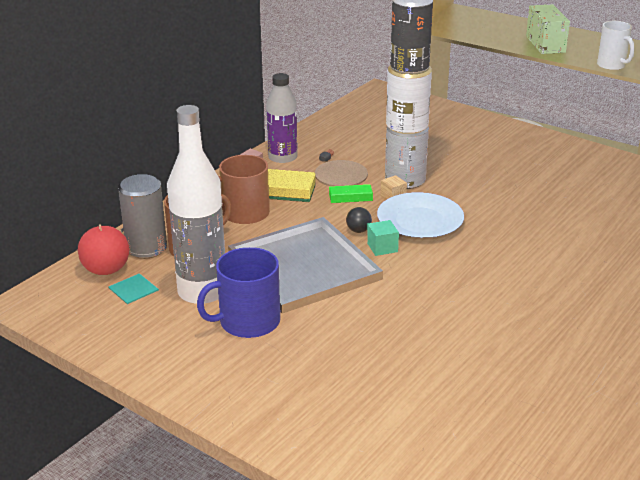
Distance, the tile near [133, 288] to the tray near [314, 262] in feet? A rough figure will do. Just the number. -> 1
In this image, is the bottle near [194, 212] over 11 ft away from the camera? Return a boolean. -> False
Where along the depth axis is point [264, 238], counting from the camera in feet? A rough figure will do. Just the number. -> 5
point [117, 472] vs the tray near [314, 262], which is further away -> point [117, 472]
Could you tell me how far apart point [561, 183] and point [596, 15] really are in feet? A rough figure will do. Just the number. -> 10
